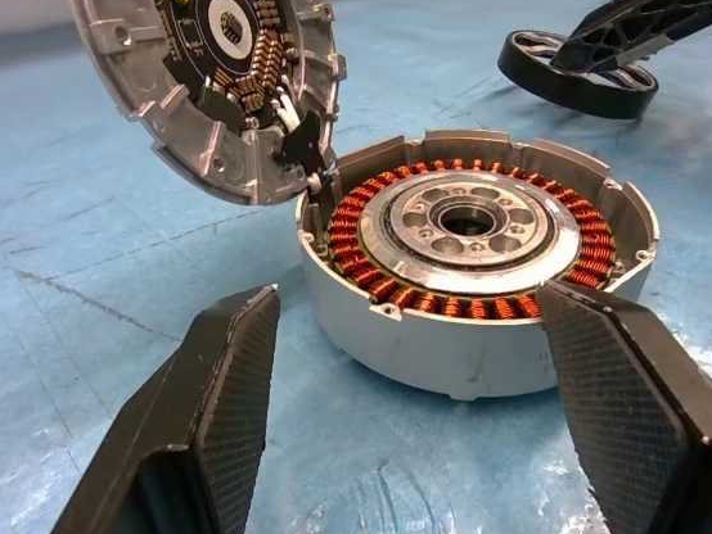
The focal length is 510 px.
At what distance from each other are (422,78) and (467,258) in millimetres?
225

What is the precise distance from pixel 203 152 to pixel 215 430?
0.070 m

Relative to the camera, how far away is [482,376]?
0.114 meters

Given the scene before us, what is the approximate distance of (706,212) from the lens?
7.54 inches

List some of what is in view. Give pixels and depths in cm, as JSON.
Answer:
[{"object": "silver hub", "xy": [468, 216], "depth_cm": 15.2}]

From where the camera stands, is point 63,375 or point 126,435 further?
point 63,375

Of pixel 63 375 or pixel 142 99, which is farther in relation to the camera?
pixel 63 375

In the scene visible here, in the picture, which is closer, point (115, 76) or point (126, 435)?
point (126, 435)

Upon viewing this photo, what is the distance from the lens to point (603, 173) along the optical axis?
153 mm

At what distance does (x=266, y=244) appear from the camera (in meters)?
0.182

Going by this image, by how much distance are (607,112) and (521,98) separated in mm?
54

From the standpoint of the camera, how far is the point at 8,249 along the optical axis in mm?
188

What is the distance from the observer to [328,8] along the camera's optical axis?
0.531ft

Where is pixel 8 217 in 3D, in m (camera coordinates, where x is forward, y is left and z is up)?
(0.207, 0.141, 0.020)

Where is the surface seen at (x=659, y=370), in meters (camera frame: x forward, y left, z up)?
(0.064, -0.039, -0.013)

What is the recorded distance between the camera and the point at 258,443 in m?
0.109

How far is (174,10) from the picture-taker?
0.117 m

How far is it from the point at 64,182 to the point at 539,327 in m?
0.214
